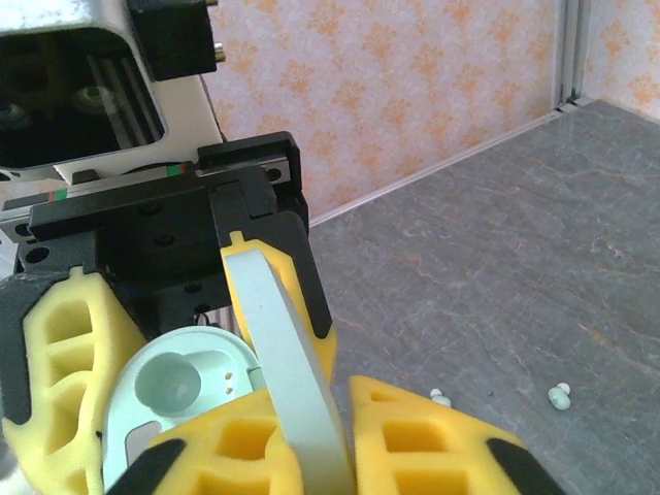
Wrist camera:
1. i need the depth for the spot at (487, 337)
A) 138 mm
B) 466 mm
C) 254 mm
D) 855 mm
B) 466 mm
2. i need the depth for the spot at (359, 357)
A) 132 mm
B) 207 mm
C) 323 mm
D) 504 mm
D) 504 mm
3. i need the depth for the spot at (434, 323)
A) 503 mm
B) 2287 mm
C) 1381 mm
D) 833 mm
A) 503 mm
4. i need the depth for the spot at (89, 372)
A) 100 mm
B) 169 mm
A) 100 mm
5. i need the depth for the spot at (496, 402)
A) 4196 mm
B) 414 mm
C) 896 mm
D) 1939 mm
B) 414 mm
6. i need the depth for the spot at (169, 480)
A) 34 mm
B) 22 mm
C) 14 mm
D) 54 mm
D) 54 mm
